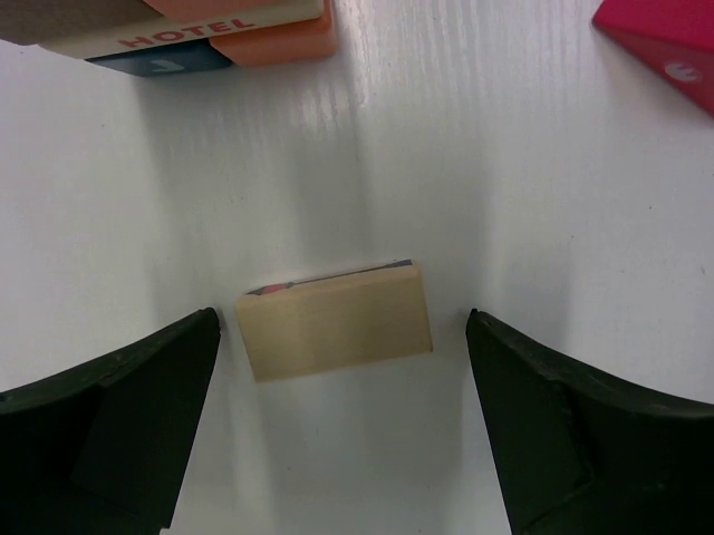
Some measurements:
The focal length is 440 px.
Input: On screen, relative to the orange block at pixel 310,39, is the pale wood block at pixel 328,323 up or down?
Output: down
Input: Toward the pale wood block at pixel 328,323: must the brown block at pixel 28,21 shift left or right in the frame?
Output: right
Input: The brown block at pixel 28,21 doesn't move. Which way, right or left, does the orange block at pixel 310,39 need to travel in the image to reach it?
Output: left
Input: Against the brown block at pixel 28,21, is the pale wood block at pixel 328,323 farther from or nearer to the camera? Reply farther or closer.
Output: farther
